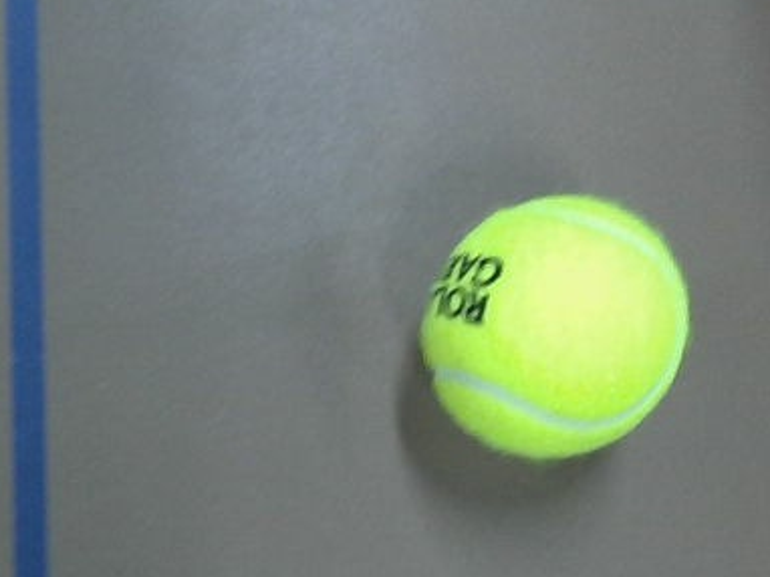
Input: The yellow tennis ball less wide than 0.1 m?
Output: yep
Input: Depth reading at the yellow tennis ball? Answer in meters. Round it. Leave out the unit.
Output: 0.24
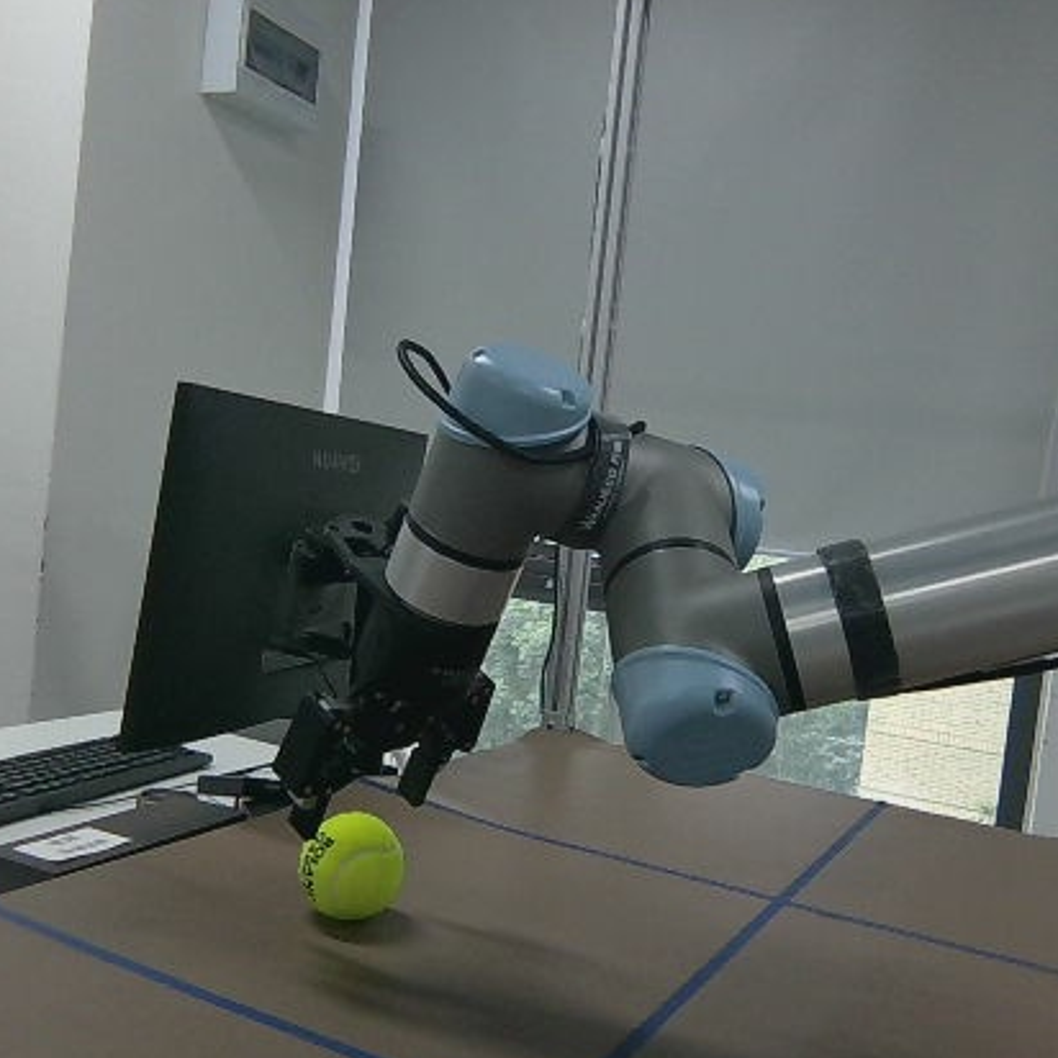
Input: Depth reading at the yellow tennis ball? Answer in meters. Round it. Leave out the unit.
Output: 0.76
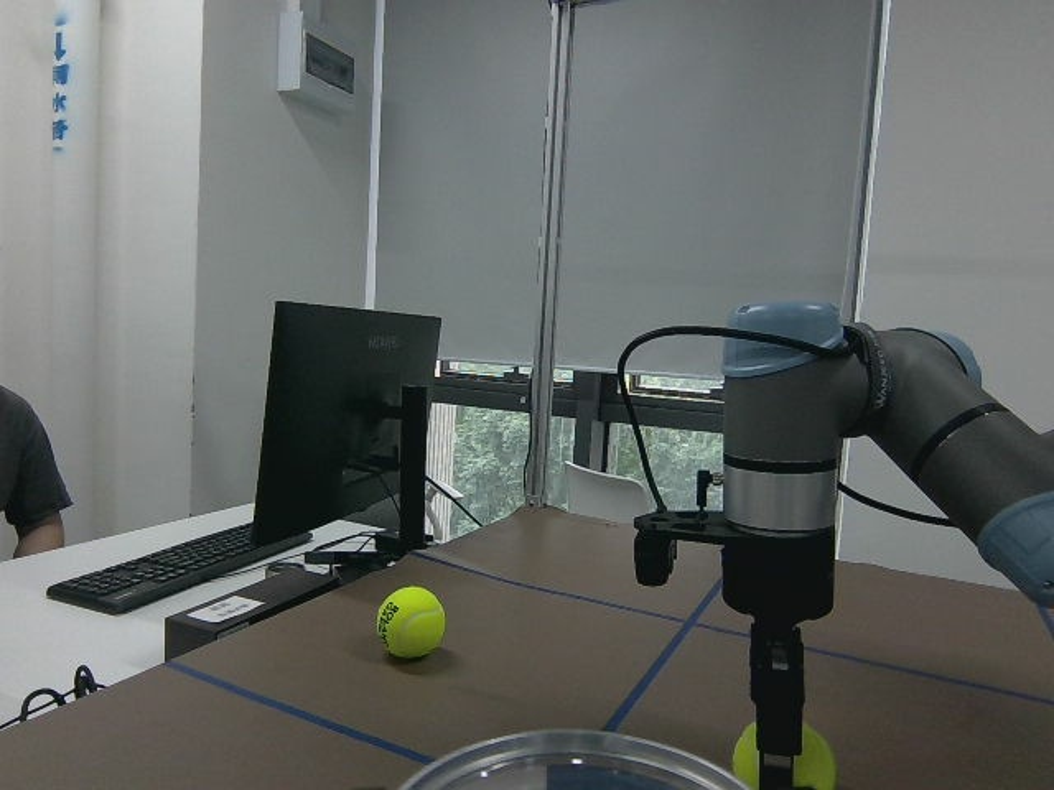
Input: Depth reading at the yellow tennis ball near x=412, y=618? Answer in meters. Round it. Leave out the unit.
Output: 0.74
